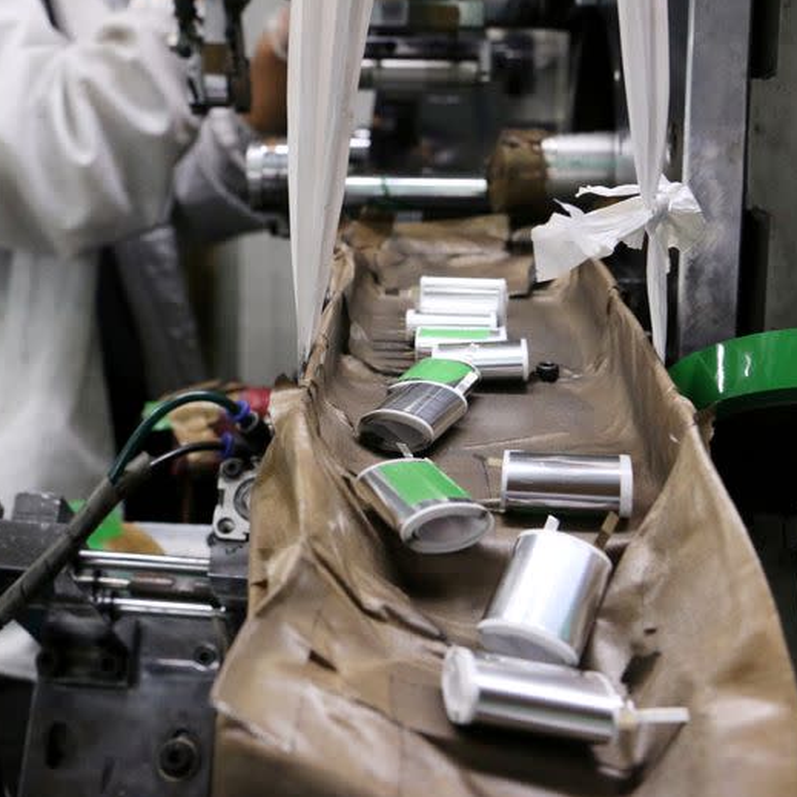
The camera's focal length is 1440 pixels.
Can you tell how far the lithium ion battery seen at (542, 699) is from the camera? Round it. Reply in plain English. From the lens, the lithium ion battery seen at (542, 699) is about 57 cm away.
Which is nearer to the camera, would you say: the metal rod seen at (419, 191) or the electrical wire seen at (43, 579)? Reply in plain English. For the metal rod seen at (419, 191) versus the electrical wire seen at (43, 579), closer to the camera is the electrical wire.
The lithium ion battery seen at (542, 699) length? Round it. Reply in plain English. Taking its longest dimension, the lithium ion battery seen at (542, 699) measures about 10 cm.
